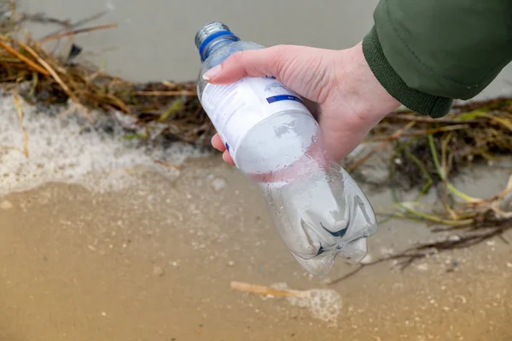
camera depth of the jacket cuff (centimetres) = 59
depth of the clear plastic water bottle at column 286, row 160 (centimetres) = 61
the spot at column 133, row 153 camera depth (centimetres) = 84
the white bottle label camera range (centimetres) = 57
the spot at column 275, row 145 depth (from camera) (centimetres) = 59
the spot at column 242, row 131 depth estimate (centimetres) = 57
